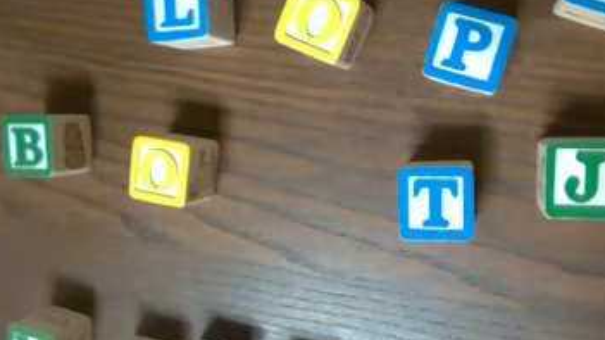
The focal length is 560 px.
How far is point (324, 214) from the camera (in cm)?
27.3
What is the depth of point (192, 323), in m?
0.299
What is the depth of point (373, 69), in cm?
25.8
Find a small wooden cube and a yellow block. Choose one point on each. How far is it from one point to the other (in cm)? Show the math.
Small wooden cube: pixel (43, 138), depth ≈ 27.3 cm
Yellow block: pixel (159, 154), depth ≈ 25.7 cm
Difference in the image plane ≈ 6.2 cm
Depth difference = 27.3 - 25.7 = 1.6 cm
Distance = √(difference in the image plane² + depth difference²) = √(6.2² + 1.6²) = 6.4 cm
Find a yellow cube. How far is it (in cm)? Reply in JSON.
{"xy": [324, 25], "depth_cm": 23.1}
